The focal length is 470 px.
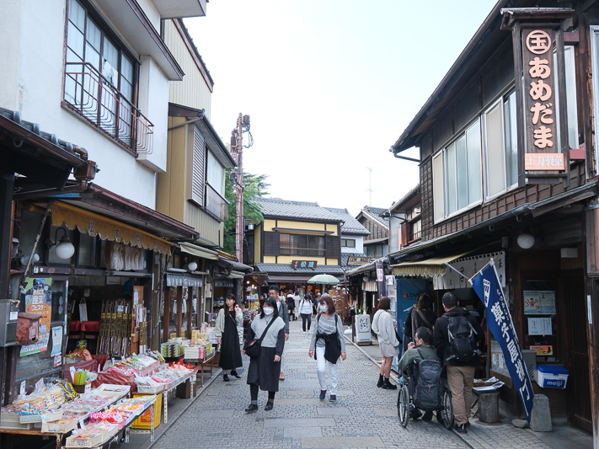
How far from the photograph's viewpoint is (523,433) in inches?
290

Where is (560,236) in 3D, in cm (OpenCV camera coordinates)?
(386, 18, 698)

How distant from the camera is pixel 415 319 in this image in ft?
33.7

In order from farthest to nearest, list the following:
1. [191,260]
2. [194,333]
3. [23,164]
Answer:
[191,260]
[194,333]
[23,164]

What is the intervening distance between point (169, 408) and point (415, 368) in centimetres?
475

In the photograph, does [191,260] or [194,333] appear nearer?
[194,333]

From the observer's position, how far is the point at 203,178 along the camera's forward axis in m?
15.2

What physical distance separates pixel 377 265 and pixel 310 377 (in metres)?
5.62

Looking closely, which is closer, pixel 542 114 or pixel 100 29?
pixel 542 114

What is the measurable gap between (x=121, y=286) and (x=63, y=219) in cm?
538

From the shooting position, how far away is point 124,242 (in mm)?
7396

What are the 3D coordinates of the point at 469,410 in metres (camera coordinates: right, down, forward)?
(2.82, 3.09, 7.82)

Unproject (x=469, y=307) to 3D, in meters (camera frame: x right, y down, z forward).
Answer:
(4.11, 2.02, 11.40)

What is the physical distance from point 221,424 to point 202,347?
3.13m

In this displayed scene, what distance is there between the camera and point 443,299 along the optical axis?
8.13 meters

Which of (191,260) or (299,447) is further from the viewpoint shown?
(191,260)

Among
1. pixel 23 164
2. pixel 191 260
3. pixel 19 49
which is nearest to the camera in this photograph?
pixel 23 164

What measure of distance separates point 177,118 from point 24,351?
8.81m

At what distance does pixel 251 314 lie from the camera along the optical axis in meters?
18.9

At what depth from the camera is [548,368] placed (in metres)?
7.85

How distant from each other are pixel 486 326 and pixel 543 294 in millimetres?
1794

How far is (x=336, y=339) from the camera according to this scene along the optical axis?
9669mm

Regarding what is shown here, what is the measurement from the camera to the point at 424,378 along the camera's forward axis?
25.0ft
